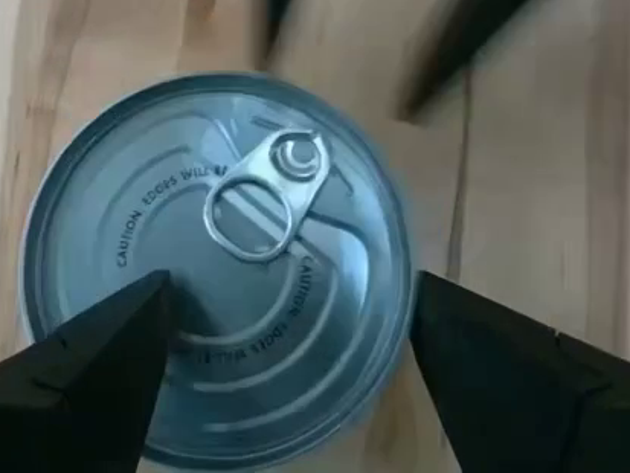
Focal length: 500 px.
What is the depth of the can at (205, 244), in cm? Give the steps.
Actual size ~ 8.0 cm
Endpoints: (92, 123), (359, 408)
Apparent size = sqrt((359 - 92)**2 + (408 - 123)**2) = 391 px
Depth = focal length * actual size / apparent size = 500 * 8.0 / 391 = 10.2 cm
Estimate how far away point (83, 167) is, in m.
0.108
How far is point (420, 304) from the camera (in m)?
0.099
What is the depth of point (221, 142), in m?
0.107
